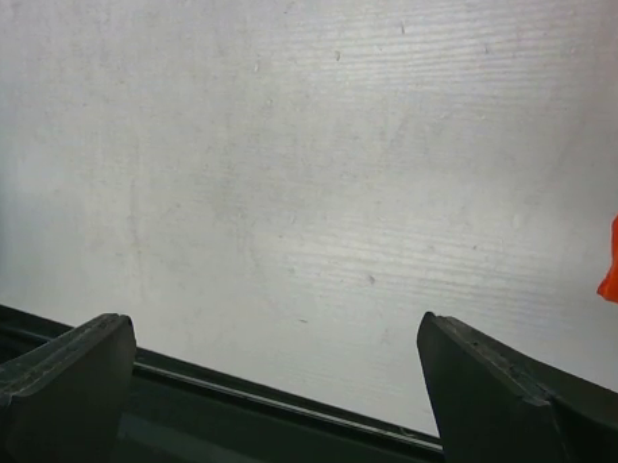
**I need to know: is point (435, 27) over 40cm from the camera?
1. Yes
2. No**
2

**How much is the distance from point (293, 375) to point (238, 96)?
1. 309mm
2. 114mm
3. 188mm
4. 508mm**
3

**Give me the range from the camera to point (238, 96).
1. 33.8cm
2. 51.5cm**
1

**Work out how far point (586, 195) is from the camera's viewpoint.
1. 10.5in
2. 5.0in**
1

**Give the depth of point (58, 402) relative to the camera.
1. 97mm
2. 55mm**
1

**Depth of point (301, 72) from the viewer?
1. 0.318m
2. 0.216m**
1

